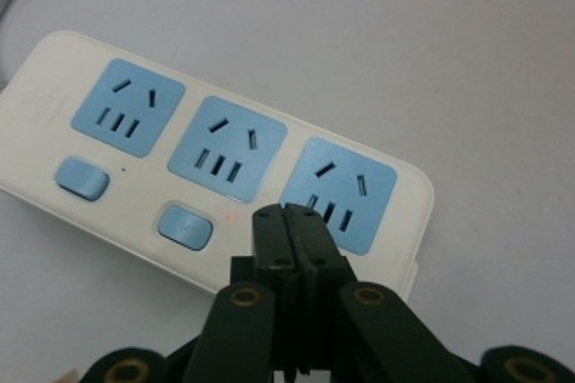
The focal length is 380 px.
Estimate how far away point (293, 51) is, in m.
0.184
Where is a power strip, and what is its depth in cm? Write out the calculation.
Location: (145, 154)
Edges: (167, 269), (236, 96)
Span in pixels = √((236 - 167)² + (269 - 96)²) = 186 px
Real span ≈ 6.9 cm
Depth = focal length × real span / span in pixels = 380 × 6.9 / 186 = 14.1 cm
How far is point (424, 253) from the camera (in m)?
0.156
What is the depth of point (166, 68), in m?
0.148
